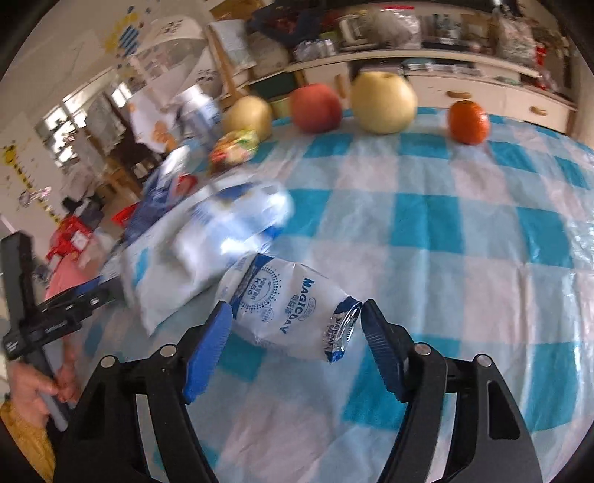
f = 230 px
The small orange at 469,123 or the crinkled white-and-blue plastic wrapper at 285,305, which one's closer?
crinkled white-and-blue plastic wrapper
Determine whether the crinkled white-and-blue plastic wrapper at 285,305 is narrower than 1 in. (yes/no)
no
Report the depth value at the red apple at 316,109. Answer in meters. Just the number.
0.253
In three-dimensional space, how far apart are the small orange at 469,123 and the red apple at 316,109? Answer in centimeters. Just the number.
18.5
